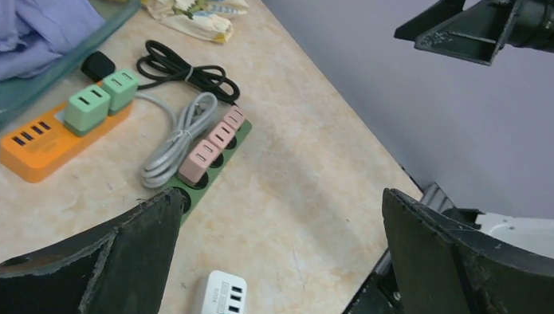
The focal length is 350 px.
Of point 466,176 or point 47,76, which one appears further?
point 466,176

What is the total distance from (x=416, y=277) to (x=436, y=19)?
42.8 centimetres

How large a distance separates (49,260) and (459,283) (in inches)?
3.74

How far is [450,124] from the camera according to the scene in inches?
31.32

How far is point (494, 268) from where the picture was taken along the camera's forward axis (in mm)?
70

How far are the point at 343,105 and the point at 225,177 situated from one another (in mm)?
422

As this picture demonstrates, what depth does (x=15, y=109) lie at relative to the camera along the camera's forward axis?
31.3 cm

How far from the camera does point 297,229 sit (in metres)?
0.532

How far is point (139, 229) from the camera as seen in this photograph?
10.6cm

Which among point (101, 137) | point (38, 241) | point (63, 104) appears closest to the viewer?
point (38, 241)

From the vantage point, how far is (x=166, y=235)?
13.0cm

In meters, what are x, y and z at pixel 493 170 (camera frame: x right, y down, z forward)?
(0.495, 0.030, 0.775)

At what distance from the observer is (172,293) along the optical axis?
38.1 centimetres

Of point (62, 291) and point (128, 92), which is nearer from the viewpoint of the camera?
point (62, 291)

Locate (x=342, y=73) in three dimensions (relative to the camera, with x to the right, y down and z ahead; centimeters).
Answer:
(17.4, -22.2, 91.2)

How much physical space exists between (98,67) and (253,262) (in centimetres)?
32.5

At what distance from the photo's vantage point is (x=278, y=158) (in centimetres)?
59.7

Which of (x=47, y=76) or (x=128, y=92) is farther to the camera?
(x=128, y=92)

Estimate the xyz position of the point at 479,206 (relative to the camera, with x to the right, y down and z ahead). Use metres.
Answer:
(0.487, 0.120, 0.819)

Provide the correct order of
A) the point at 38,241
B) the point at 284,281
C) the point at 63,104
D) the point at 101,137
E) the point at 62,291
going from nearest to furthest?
the point at 62,291, the point at 38,241, the point at 63,104, the point at 101,137, the point at 284,281

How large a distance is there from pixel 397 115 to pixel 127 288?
33.52 inches

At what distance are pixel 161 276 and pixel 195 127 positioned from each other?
1.204 feet

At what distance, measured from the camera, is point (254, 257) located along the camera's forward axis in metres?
0.463
